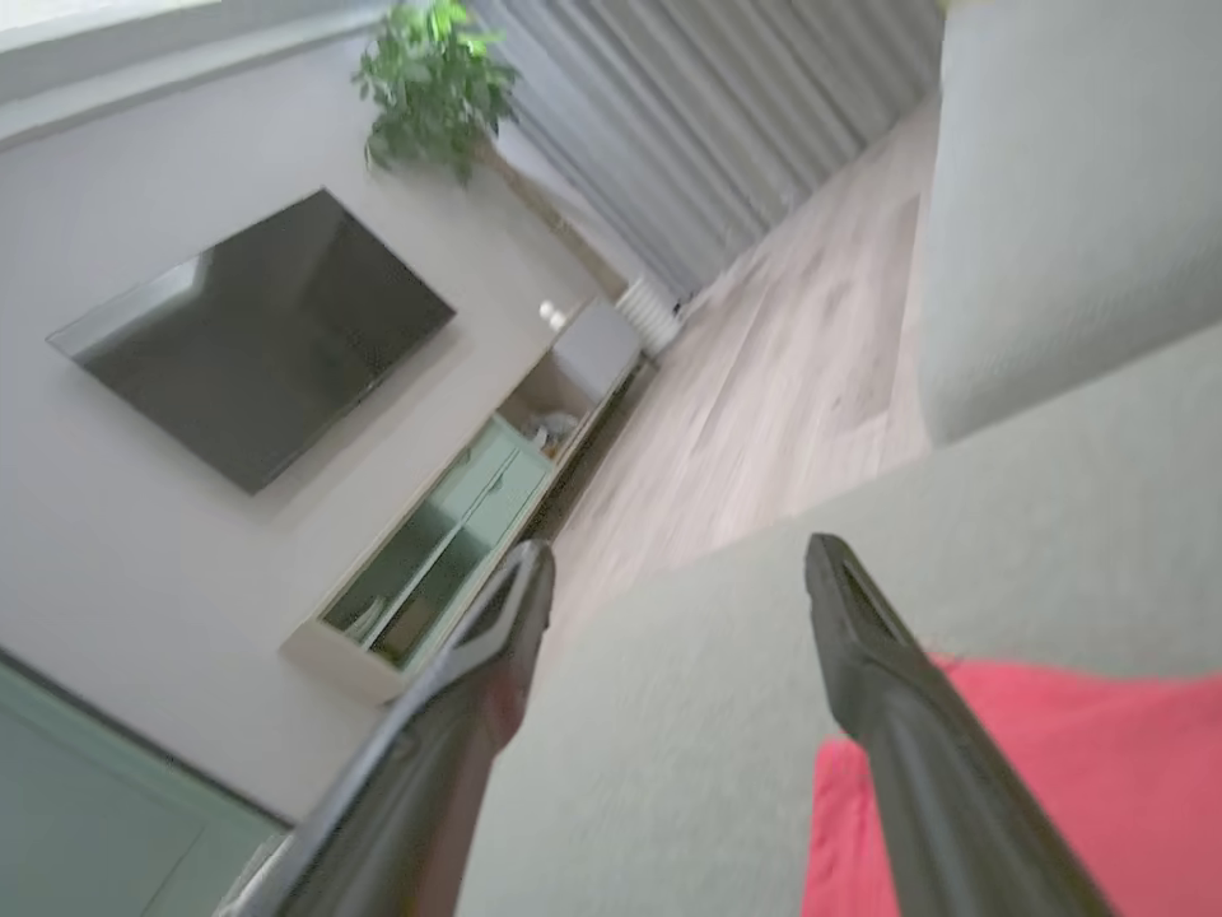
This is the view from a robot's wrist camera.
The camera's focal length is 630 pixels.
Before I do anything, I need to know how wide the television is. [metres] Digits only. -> 0.72
